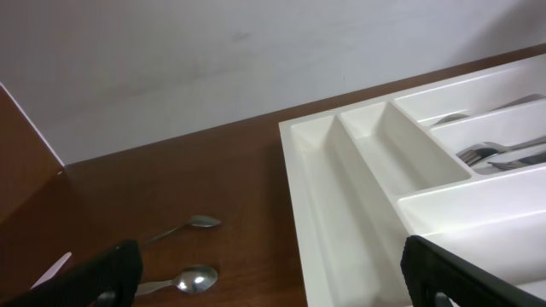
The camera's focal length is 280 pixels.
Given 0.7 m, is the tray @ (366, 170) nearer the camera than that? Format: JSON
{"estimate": true}

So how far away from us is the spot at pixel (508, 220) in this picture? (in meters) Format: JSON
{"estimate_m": 0.262}

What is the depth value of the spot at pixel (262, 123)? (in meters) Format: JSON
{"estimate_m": 0.575}

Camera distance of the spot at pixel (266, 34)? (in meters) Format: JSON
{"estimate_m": 0.531}

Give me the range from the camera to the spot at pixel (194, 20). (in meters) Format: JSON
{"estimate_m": 0.511}

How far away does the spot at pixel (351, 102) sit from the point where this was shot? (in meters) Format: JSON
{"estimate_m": 0.562}

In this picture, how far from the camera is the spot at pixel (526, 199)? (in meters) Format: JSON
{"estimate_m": 0.257}

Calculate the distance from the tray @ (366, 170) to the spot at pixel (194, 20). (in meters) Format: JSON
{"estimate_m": 0.416}

